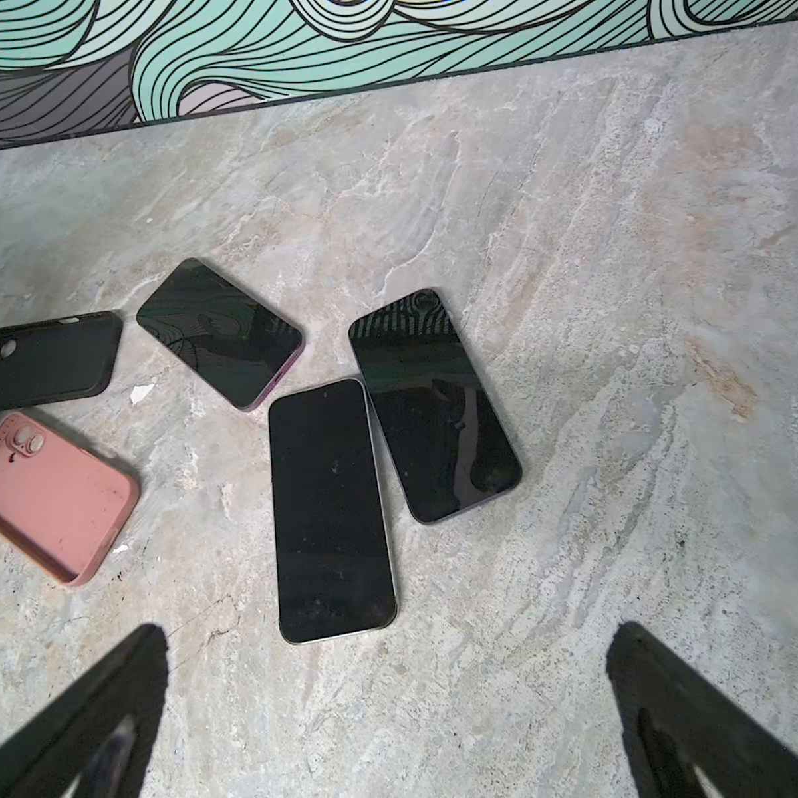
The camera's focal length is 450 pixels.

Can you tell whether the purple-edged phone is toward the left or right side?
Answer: left
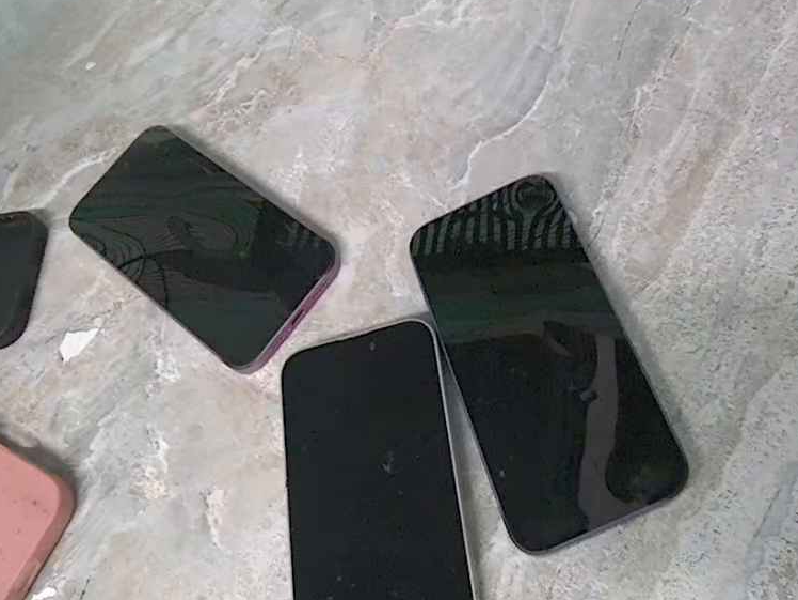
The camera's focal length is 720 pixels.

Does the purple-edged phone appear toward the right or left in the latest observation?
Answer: left
